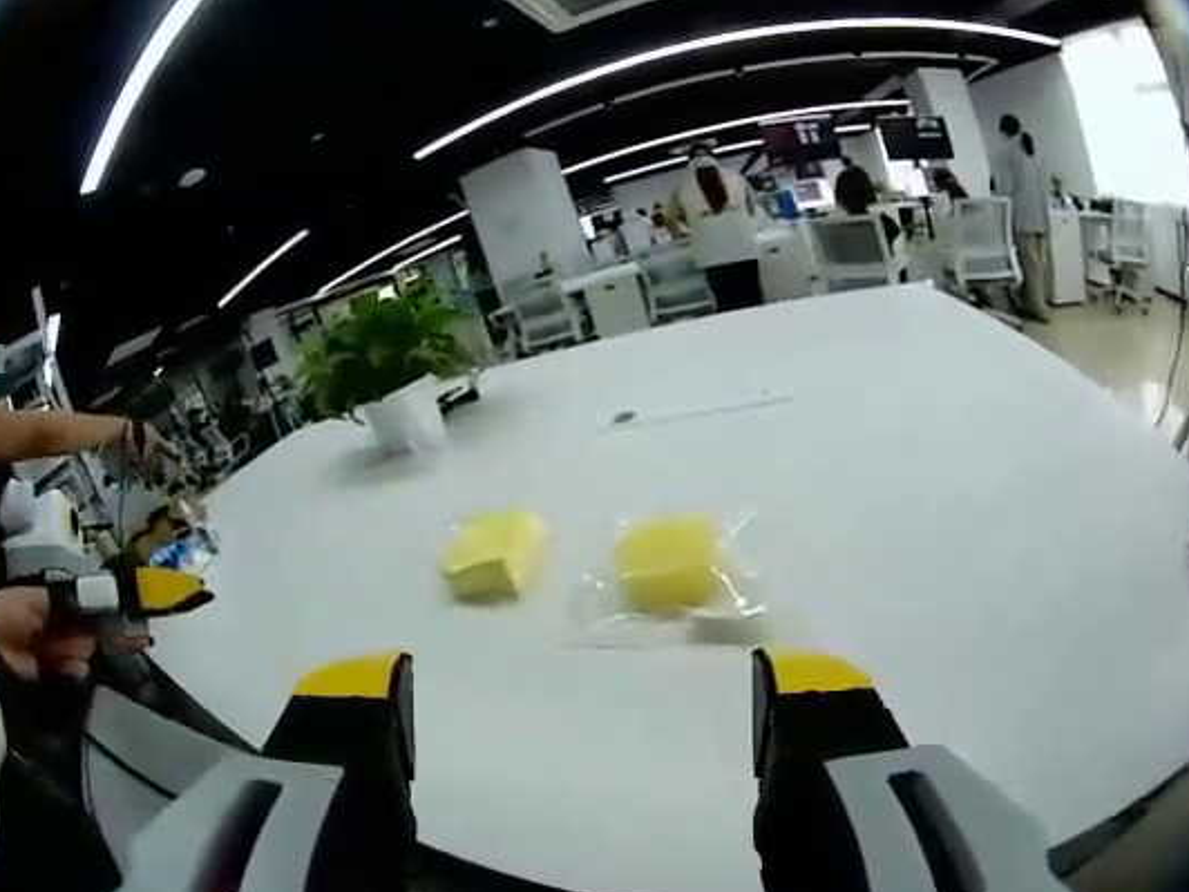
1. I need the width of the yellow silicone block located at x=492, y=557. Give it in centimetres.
9.0 cm
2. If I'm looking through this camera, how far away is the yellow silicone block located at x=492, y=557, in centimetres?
40.5 cm
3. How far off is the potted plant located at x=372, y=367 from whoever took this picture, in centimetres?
79.3 cm
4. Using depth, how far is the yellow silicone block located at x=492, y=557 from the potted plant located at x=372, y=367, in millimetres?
551 mm
